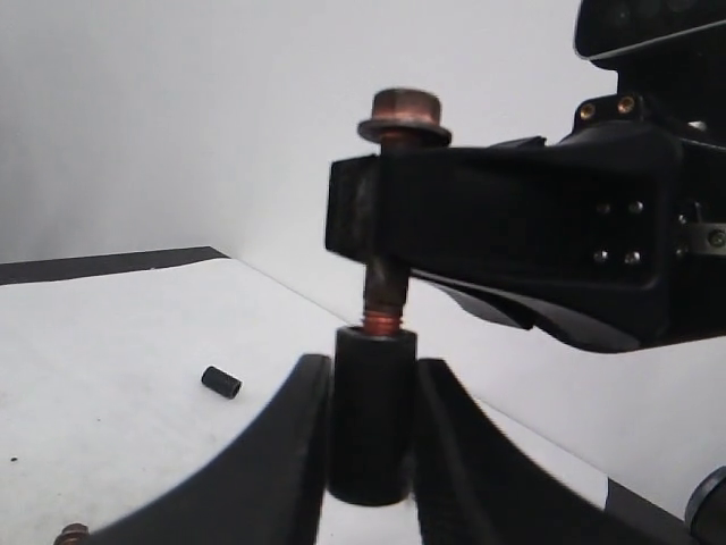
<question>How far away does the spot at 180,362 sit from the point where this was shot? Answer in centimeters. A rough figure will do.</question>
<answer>around 54cm</answer>
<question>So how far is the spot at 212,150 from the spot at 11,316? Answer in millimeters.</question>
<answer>around 422mm</answer>
